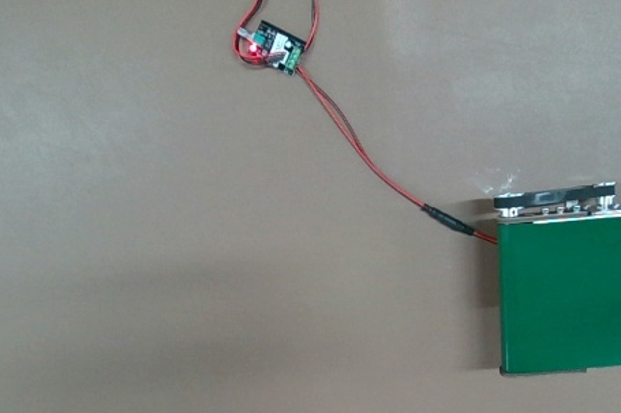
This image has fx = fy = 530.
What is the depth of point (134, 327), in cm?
59.9
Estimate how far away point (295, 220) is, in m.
0.564
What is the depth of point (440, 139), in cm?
54.0
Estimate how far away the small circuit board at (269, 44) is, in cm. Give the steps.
Physical size: about 5.0 cm
Endpoints: (252, 35), (298, 59)
Size in pixels = sqrt((298 - 252)^2 + (59 - 35)^2) = 52 px
Depth = focal length * physical size / size in pixels = 530 * 5.0 / 52 = 51.0 cm
